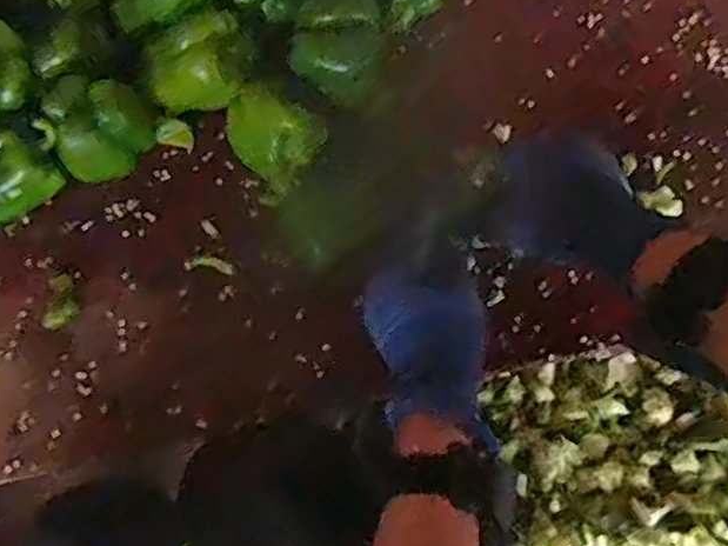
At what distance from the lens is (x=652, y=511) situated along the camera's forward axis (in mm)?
779

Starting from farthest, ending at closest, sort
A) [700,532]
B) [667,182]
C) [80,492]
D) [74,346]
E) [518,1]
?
[700,532] > [518,1] > [667,182] > [74,346] > [80,492]

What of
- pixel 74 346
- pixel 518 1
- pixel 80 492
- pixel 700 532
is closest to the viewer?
pixel 80 492

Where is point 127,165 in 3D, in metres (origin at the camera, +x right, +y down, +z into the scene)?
(-0.177, -0.080, 0.530)

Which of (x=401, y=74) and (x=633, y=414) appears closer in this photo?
(x=401, y=74)

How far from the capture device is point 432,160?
1.778ft

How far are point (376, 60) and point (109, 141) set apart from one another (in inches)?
8.23

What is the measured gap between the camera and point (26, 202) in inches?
20.00

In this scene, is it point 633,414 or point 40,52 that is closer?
point 40,52

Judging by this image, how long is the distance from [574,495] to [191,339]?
0.479m

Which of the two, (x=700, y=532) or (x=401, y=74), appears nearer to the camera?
(x=401, y=74)

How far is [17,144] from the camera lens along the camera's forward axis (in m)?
0.495

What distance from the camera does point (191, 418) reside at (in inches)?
19.09

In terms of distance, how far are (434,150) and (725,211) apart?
0.226m

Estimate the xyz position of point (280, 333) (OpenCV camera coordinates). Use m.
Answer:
(-0.060, 0.043, 0.508)

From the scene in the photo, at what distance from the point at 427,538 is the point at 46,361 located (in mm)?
292

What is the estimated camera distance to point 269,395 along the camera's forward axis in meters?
0.494

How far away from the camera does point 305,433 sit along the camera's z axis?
48.6cm

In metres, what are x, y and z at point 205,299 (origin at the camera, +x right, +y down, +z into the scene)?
(-0.116, 0.019, 0.517)

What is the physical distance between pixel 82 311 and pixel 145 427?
100 mm

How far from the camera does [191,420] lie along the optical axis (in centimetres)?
48.4

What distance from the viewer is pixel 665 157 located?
0.567m

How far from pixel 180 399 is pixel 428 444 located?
0.598ft
